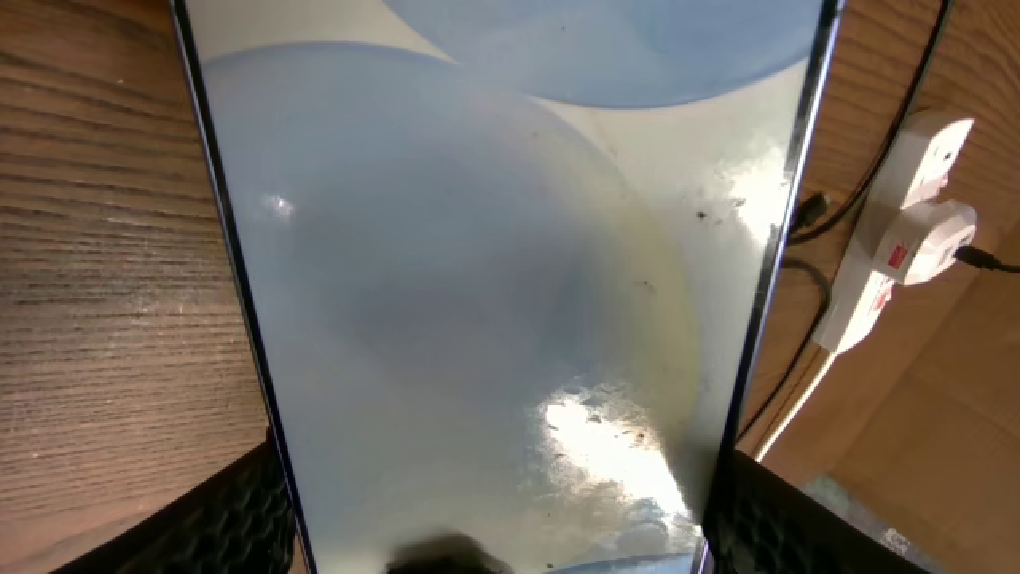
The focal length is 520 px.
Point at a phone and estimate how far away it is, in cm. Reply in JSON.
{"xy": [507, 166], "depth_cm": 6.7}
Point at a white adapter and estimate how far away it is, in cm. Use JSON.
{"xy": [912, 230], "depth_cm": 35.0}
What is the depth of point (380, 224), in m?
0.069
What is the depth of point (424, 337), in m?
0.075
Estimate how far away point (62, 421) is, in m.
0.155
